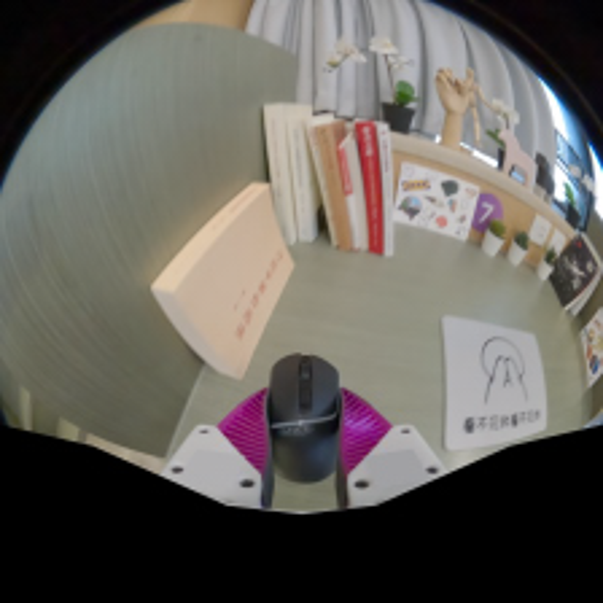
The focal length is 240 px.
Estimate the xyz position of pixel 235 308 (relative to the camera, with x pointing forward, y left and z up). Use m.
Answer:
(0.253, 0.073, -0.008)

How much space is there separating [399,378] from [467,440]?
132 millimetres

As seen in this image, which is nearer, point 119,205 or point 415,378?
point 119,205

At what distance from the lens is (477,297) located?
347 millimetres

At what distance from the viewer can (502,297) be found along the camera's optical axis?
34.6 cm

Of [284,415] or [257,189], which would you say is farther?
[257,189]

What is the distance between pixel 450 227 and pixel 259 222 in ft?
1.510

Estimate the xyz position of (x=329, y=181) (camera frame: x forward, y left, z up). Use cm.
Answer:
(33.4, -4.3, 18.6)

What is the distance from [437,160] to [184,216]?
50.5 cm

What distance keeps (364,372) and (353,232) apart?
243mm

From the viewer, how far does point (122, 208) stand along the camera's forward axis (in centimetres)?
11.7

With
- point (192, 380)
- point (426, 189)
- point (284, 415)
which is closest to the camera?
point (284, 415)

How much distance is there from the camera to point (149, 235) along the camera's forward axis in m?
0.152

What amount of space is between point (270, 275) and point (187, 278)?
0.522 ft

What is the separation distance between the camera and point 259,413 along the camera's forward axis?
0.115 meters

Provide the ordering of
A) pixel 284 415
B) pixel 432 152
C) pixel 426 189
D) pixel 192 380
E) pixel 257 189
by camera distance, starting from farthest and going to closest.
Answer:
pixel 426 189 > pixel 432 152 > pixel 257 189 > pixel 192 380 > pixel 284 415

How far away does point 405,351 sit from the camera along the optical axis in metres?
0.286

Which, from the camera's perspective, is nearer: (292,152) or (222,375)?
(222,375)

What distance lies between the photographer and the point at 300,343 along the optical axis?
298 millimetres

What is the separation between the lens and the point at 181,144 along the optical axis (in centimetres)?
14.9

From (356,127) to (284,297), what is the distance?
0.913 ft

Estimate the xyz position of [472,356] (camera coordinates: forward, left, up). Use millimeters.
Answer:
(268, -248, -81)

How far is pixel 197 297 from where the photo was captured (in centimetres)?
19.3
